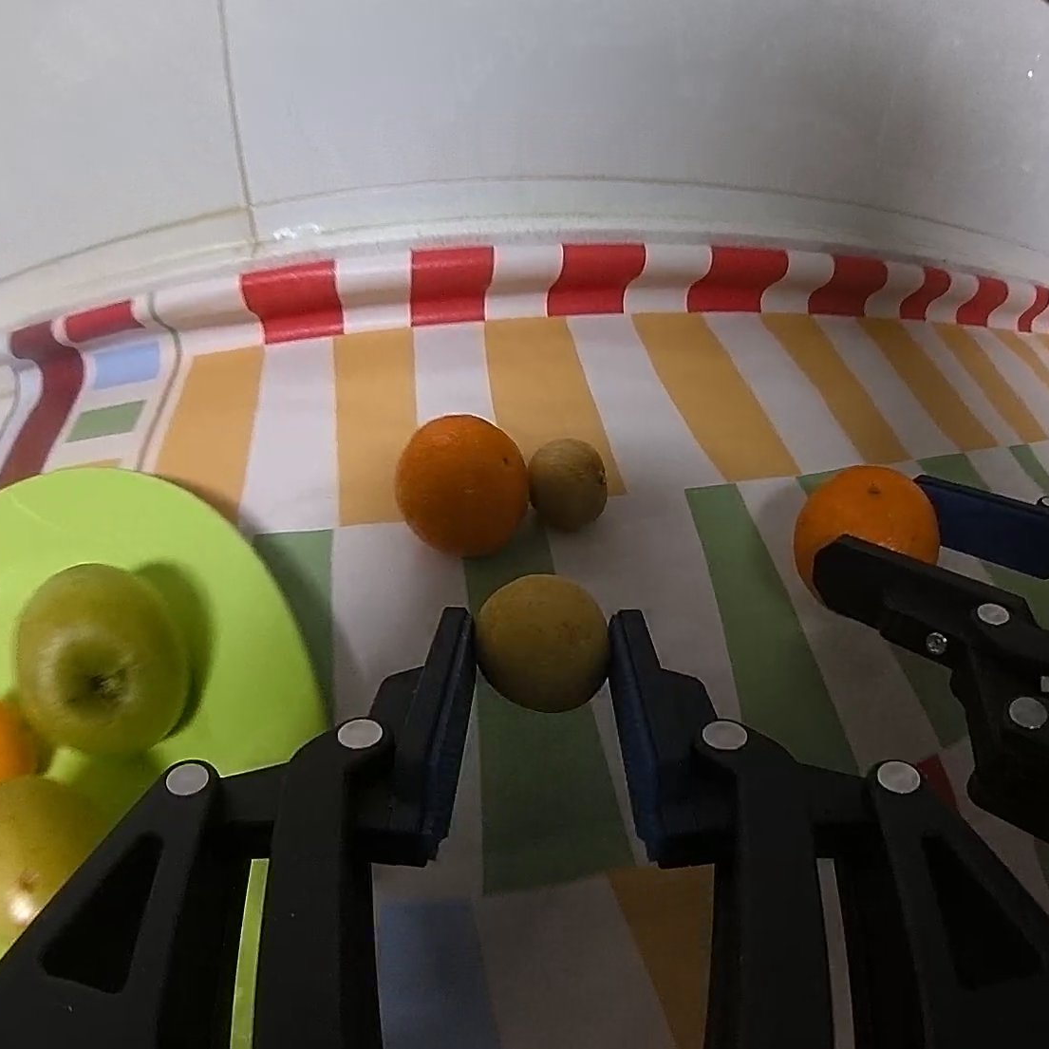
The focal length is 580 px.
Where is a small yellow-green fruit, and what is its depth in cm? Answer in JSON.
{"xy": [539, 631], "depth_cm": 10.7}
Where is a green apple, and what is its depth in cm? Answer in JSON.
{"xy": [102, 665], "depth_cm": 10.0}
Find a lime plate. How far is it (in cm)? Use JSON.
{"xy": [254, 701], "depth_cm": 12.5}
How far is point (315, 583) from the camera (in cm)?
16.8
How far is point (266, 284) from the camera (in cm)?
21.9
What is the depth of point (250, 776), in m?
0.070
